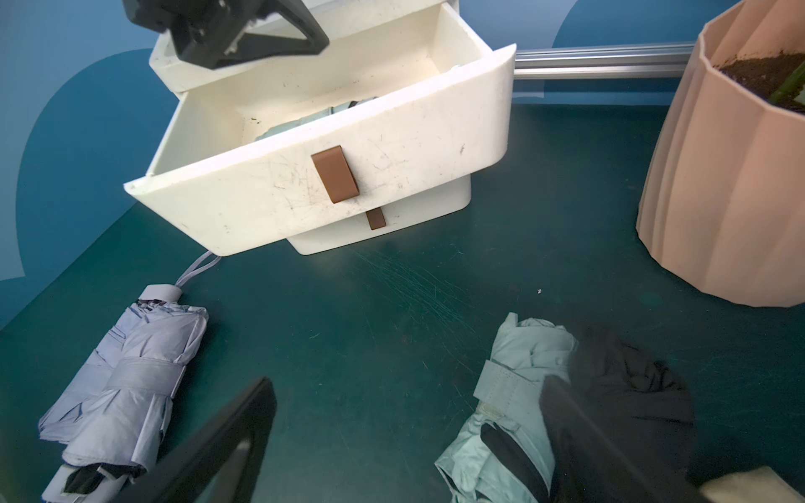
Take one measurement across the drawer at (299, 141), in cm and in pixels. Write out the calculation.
Physical size: about 26.8 cm
Edge pixels: (132, 196), (512, 71)
Size in the image = sqrt((512 - 132)^2 + (196 - 71)^2) = 400 px
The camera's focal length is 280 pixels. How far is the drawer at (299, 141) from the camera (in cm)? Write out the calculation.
Depth = focal length * physical size / size in the image = 280 * 26.8 / 400 = 18.8 cm
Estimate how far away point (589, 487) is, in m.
0.08
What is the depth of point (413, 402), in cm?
28.2
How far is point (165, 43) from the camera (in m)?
0.25
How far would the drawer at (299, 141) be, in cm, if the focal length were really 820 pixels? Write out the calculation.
Depth = focal length * physical size / size in the image = 820 * 26.8 / 400 = 54.9 cm
